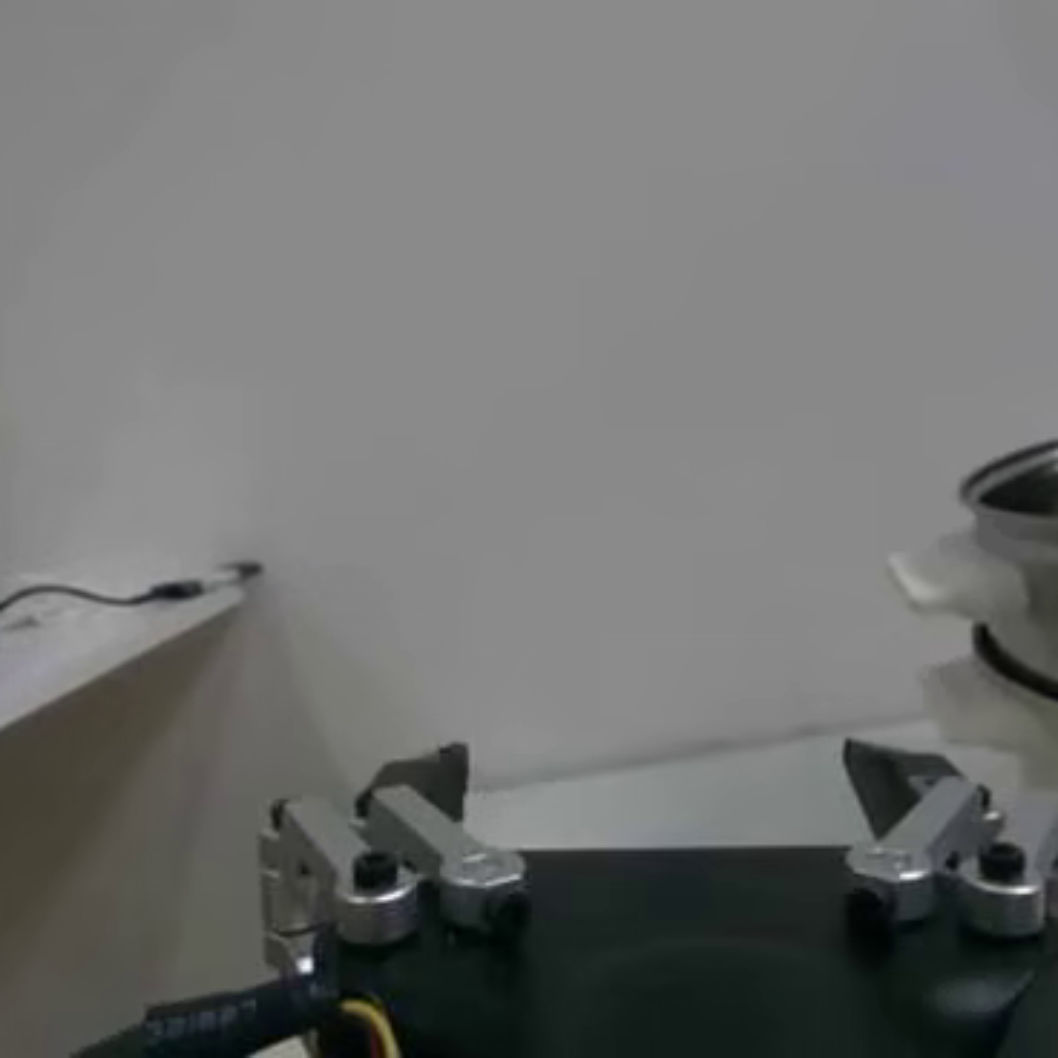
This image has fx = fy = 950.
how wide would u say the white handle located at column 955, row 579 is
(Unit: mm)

41

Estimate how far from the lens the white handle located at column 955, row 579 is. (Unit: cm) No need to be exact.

39

